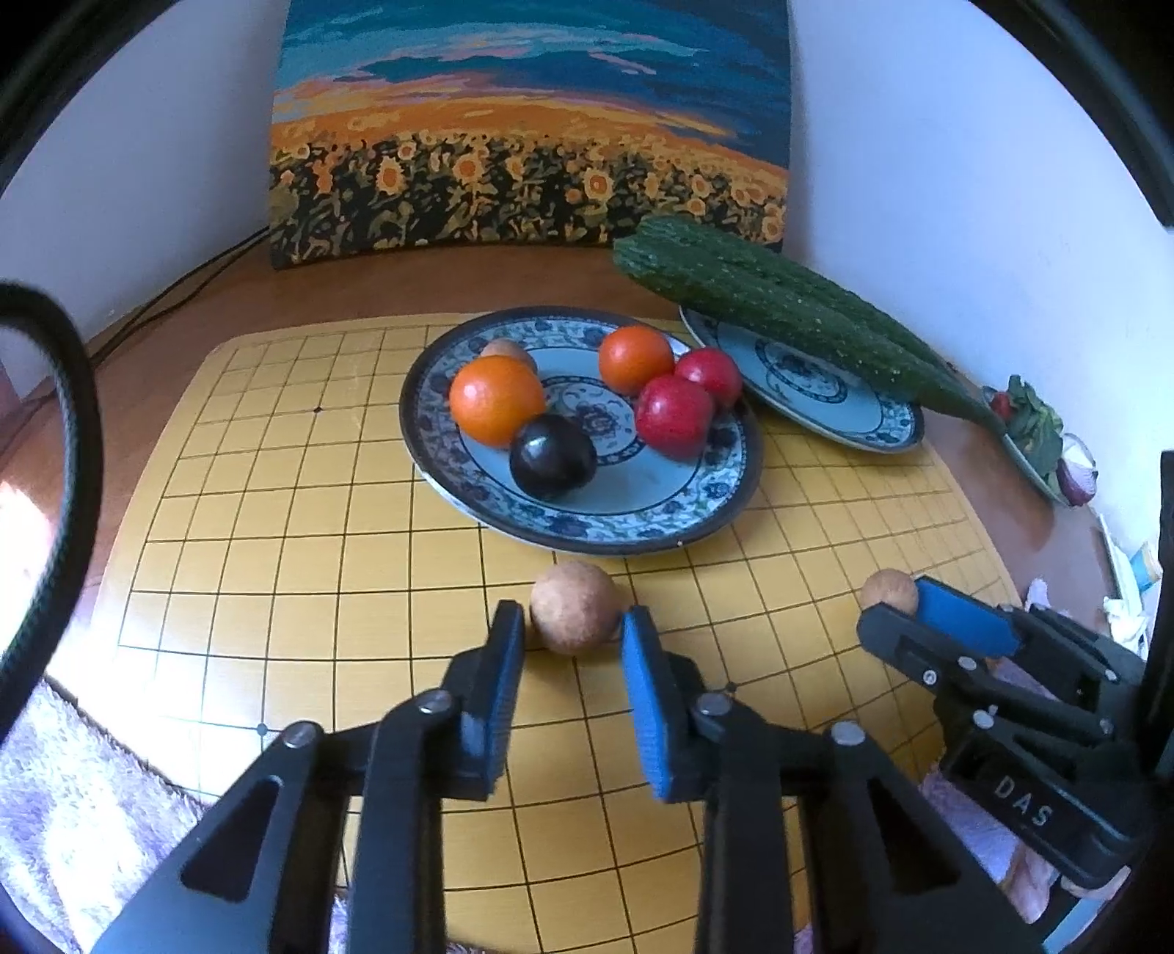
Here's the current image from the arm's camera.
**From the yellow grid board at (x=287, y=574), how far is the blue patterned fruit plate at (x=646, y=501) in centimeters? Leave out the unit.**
12.9

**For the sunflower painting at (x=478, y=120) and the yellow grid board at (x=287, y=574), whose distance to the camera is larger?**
sunflower painting

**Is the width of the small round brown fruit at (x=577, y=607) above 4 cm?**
No.

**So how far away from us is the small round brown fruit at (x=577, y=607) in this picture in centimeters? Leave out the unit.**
11.2

